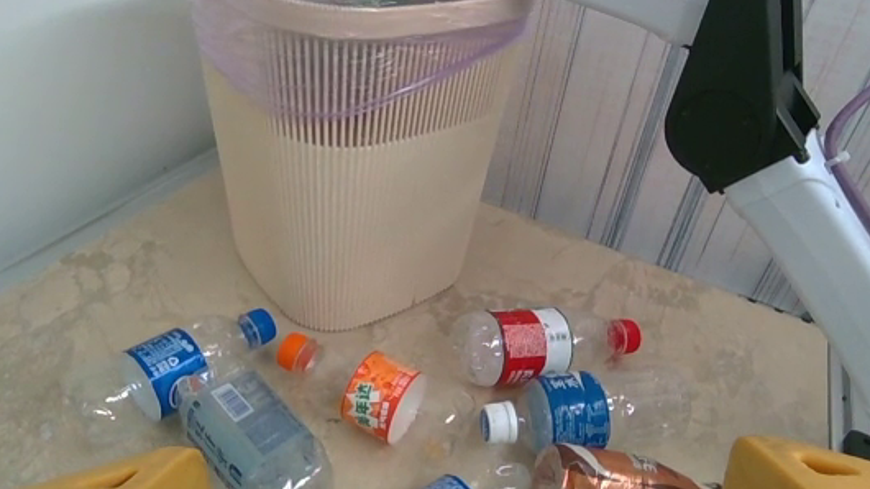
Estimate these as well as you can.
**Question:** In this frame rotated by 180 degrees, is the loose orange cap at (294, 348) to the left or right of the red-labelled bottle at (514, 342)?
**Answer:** Right.

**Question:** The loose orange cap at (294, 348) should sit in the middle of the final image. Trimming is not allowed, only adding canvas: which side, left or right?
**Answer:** Left.

